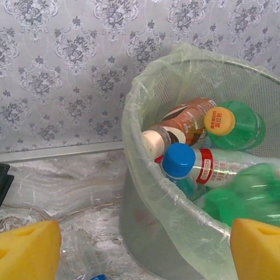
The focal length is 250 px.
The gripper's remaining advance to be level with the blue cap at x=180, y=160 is 137 millimeters.
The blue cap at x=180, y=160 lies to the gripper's right.
